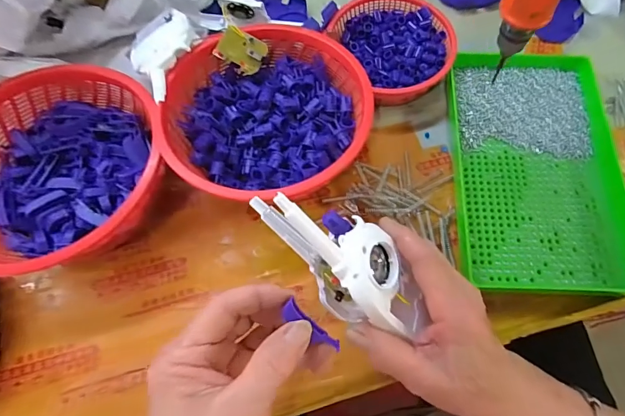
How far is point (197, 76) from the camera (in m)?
0.331
